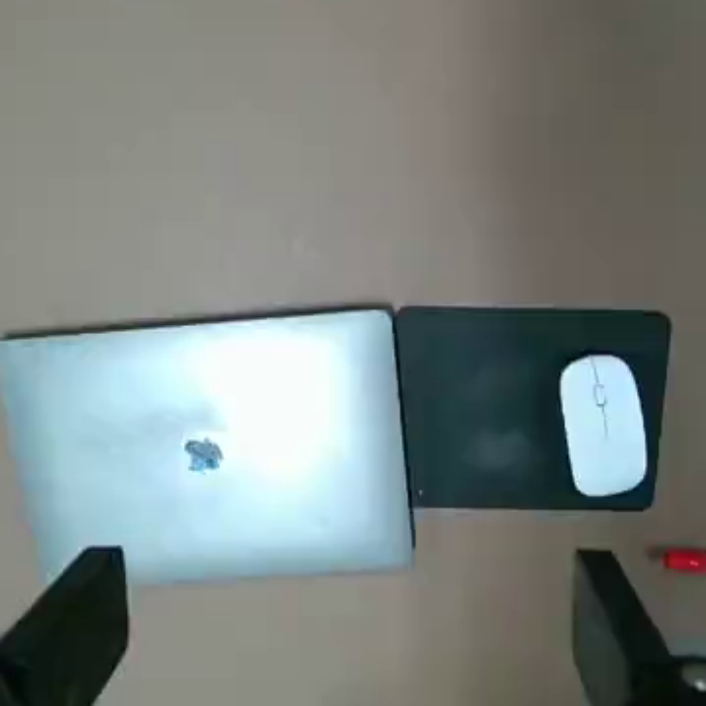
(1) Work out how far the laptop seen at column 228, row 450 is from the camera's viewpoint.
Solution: Roughly 23.3 in from the viewpoint.
